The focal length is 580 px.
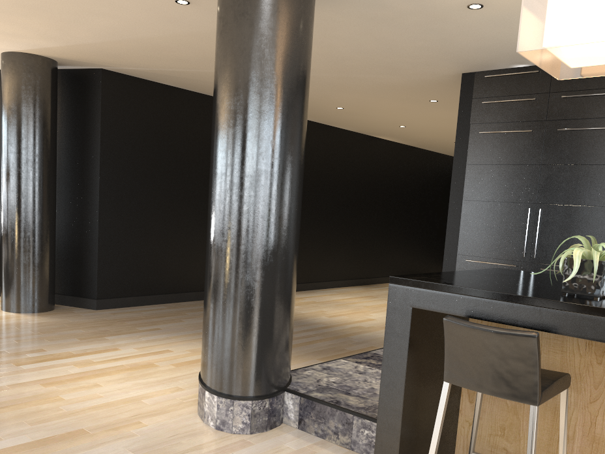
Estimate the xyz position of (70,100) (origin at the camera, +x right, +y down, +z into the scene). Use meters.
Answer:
(-2.65, -1.43, 6.78)

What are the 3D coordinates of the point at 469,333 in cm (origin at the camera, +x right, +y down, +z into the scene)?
(63, 40, 213)

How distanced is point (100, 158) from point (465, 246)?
4.14 m

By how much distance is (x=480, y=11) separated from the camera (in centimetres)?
405

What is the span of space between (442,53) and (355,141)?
5.15 m

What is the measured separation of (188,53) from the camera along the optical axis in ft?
18.7

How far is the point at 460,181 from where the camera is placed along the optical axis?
567 centimetres

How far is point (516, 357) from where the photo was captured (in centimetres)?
204

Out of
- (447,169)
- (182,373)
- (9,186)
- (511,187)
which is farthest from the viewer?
(447,169)

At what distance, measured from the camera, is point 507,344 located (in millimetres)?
2044

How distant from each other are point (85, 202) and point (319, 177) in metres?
4.03

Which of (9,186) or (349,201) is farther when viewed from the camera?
(349,201)

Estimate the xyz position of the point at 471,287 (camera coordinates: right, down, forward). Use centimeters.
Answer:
(68, 24, 229)

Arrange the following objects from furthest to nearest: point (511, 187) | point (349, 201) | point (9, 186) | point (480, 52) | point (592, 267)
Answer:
point (349, 201)
point (9, 186)
point (511, 187)
point (480, 52)
point (592, 267)

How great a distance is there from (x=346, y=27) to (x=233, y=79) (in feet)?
5.44

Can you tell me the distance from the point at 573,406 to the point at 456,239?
127 inches

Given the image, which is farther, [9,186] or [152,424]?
[9,186]

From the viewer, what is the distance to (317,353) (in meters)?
5.31

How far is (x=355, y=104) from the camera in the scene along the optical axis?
304 inches

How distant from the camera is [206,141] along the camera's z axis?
7.80 metres

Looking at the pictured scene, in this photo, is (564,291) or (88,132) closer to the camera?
(564,291)

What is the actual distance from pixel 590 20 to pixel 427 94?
4.54m

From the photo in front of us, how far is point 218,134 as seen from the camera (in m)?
3.40
